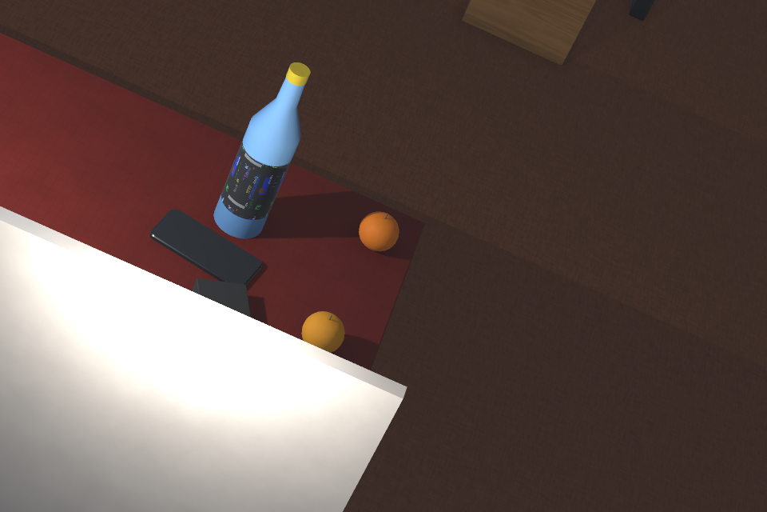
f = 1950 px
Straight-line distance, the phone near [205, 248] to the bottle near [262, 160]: 0.16 m.
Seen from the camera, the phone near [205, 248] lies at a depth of 2.82 m.
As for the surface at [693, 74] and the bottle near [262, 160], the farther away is the surface at [693, 74].
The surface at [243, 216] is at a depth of 2.84 m.
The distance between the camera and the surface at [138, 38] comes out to 4.30 m.
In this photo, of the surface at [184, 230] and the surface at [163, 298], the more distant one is the surface at [184, 230].
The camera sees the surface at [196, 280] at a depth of 2.75 m.
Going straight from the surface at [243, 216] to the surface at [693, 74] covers 2.38 m.
